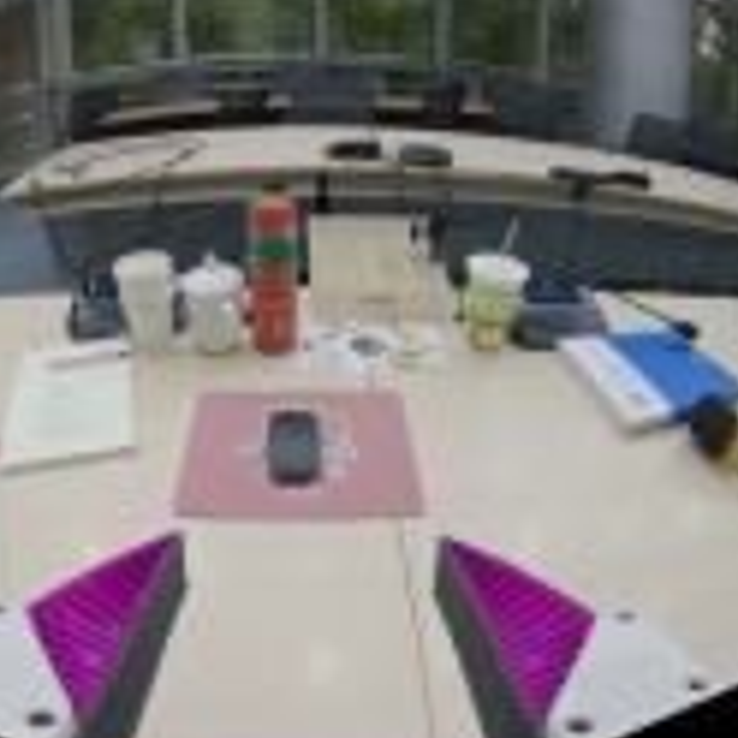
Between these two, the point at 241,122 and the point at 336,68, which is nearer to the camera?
the point at 241,122

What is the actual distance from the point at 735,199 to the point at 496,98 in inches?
67.05

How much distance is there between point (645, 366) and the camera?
0.735 metres

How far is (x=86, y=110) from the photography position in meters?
3.568

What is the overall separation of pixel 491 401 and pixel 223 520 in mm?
379

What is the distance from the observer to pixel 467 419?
2.144ft

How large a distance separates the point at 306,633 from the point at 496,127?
342.7 cm

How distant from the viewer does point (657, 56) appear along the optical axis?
122.10 inches

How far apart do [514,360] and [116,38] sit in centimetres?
520.5

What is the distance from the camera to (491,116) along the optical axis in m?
3.148

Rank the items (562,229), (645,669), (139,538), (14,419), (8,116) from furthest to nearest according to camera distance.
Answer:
(8,116) > (562,229) > (14,419) > (139,538) > (645,669)

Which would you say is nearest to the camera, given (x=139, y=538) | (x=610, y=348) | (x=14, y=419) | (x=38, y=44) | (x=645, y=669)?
(x=645, y=669)

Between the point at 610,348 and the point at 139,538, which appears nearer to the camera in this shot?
the point at 139,538

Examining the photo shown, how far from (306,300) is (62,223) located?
1985mm

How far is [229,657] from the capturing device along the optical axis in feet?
1.220

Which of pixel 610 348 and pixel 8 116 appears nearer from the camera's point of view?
pixel 610 348

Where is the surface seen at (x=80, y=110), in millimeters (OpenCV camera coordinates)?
(-2414, -2221, 3545)

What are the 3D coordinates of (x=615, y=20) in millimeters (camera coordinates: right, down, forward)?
(2120, -2762, 3142)

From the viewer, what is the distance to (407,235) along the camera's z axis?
88.2 centimetres

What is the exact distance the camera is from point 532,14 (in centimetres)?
459.3

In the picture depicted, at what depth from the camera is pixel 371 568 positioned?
46.4cm

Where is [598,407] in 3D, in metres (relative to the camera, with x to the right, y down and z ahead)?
(0.326, 0.056, 0.686)

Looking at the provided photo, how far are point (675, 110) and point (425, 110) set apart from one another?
7.850 ft
